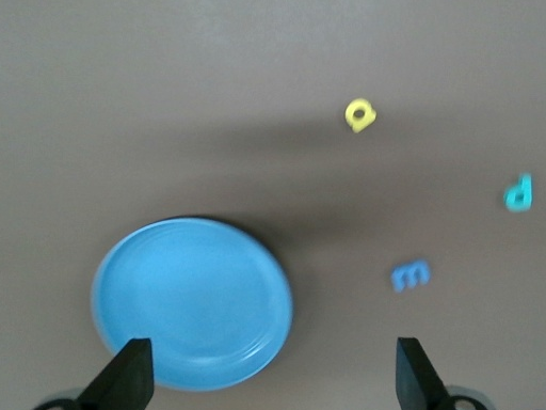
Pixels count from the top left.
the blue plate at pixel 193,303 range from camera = 0.448 m
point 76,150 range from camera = 0.406 m
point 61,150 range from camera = 0.407 m
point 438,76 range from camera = 0.365 m
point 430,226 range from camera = 0.413 m
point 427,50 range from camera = 0.359 m
